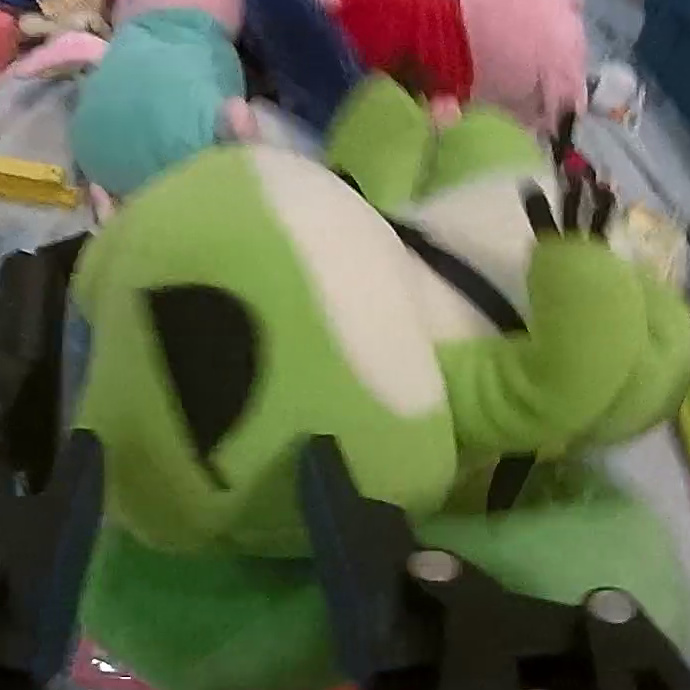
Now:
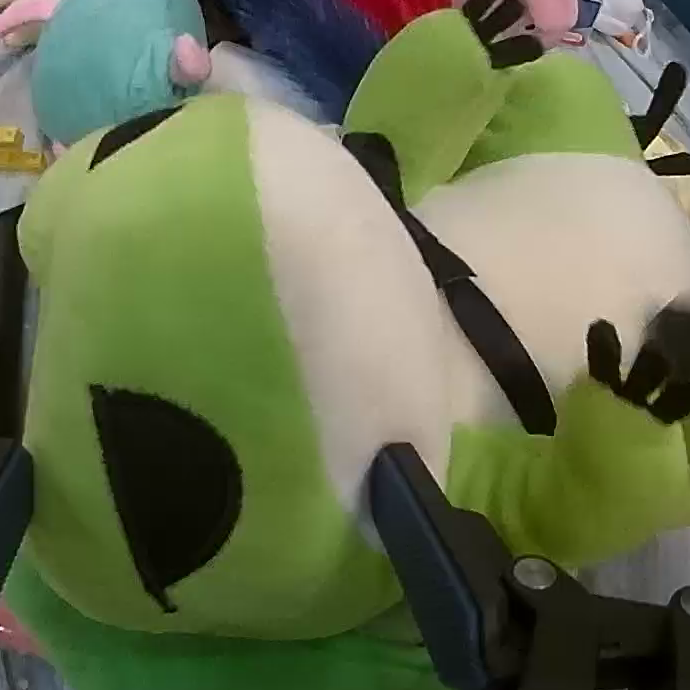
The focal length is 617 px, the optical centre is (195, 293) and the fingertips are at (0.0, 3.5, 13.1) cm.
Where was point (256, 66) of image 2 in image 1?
[285, 124]
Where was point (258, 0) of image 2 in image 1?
[295, 62]
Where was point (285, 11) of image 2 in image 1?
[324, 78]
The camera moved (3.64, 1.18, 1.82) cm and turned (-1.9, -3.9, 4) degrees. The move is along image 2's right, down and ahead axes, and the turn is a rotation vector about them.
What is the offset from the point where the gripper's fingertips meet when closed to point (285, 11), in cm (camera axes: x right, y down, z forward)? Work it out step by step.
In image 1: (324, 78)
Lens distortion: large, but it mostly cancels out here
Corrected for the turn = (324, 78) rotated by (1.9, 3.9, -4) degrees = (354, 41)
Shift in x = 354 − 285 = 69 px
Pixels from centre = 354 − 195 = 159 px
Depth = (focal length × move right − pixels from centre × move ahead) / shift = (617 × 3.64 − 159 × 1.82) / 69 = (2245.88 − 289.38) / 69 = 1956.5 / 69 = 28.4 cm
Right of the camera ≈ 4.5 cm
Down from the camera ≈ -14.2 cm
From the fingertips = (right, down, depth) − fingertips = (4.5, -14.2, 28.4) − (0.0, 3.5, 13.1) = (4.5, -17.7, 15.3) cm
Would closing now pinch that exact spot? no
